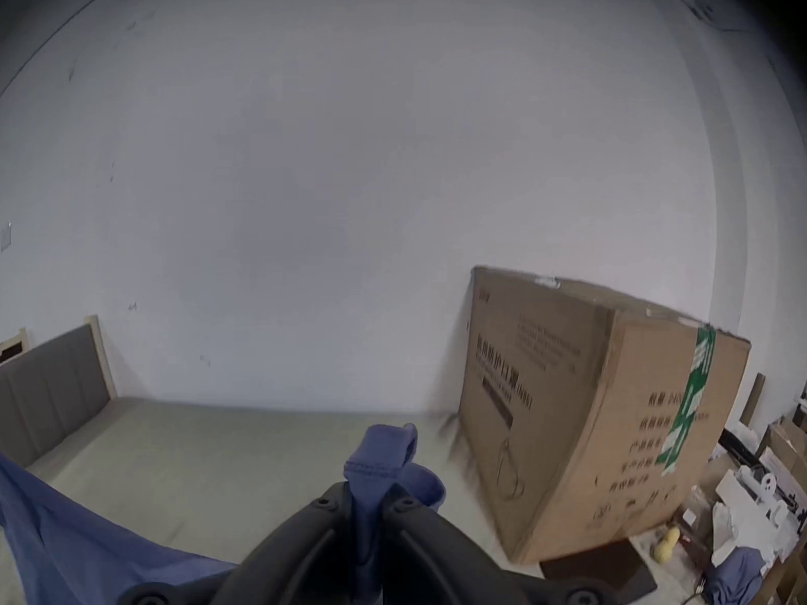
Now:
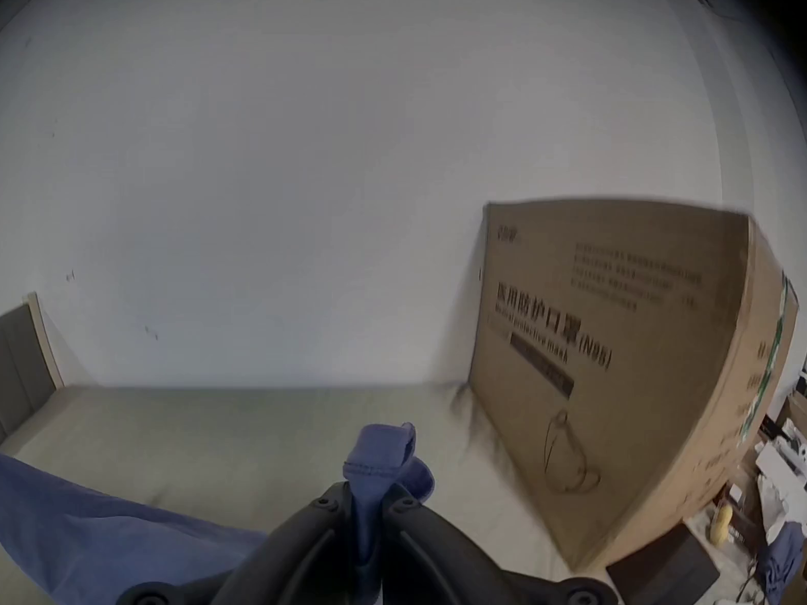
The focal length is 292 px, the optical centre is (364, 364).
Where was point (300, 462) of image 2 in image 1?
[319, 465]
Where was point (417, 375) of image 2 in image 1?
[416, 404]
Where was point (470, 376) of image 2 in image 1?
[459, 408]
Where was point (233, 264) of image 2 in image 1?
[274, 313]
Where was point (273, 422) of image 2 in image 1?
[301, 436]
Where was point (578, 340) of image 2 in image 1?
[516, 387]
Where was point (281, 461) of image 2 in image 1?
[306, 463]
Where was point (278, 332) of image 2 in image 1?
[308, 367]
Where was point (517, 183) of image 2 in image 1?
[501, 249]
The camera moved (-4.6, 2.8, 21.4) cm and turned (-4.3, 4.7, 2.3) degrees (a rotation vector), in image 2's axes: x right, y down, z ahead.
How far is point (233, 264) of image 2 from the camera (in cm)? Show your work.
Same point in image 1: (274, 313)
Lens distortion: too large to triangulate
Estimated depth ~ 65.1 cm
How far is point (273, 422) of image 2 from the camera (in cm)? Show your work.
Same point in image 1: (301, 436)
Lens distortion: small
With the camera's turn undone = (301, 436) rotated by (4.3, -4.7, -2.3) degrees = (279, 417)
Disparity in x = 279 - 273 = 6 px, too small to triangulate
Estimated depth ~ 63.2 cm
